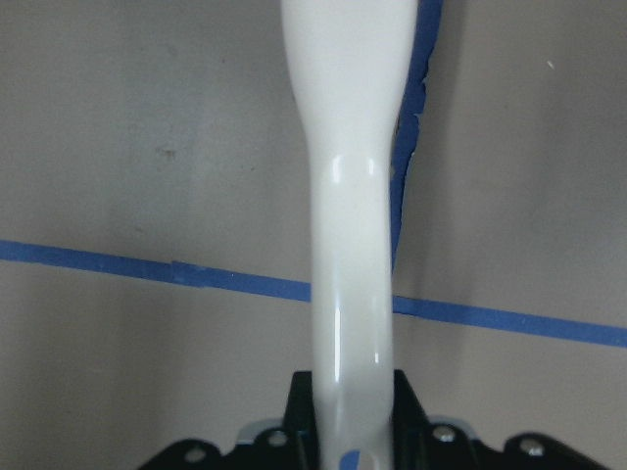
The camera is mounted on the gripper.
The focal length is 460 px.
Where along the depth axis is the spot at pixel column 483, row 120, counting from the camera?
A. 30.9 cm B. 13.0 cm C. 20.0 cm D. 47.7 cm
C.

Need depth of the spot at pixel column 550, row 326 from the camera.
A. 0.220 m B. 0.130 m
A.

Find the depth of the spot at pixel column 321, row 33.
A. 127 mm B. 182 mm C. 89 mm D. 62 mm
A.

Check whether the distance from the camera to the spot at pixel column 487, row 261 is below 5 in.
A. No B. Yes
A.

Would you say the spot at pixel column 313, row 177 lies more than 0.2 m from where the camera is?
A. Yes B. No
B.

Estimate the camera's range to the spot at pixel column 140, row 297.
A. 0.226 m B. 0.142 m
A.

